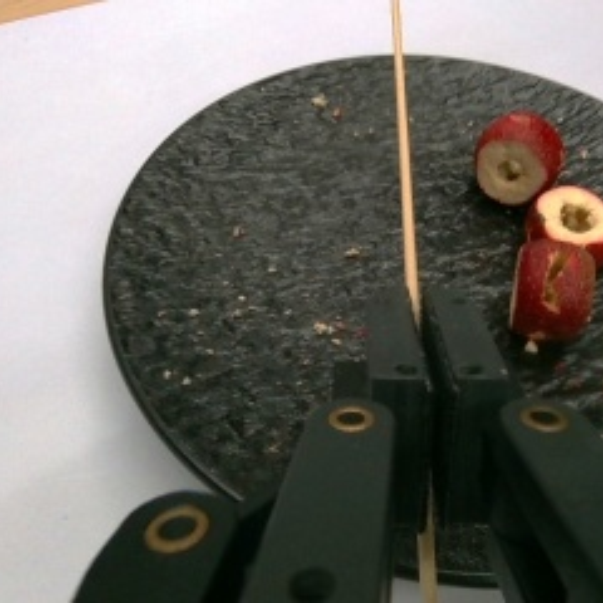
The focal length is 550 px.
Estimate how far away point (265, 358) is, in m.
0.154
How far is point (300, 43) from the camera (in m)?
0.283
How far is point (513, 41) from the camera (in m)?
0.299
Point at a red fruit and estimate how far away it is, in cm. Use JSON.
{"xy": [521, 157], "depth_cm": 18.7}
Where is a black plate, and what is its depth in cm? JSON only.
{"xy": [265, 192], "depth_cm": 19.5}
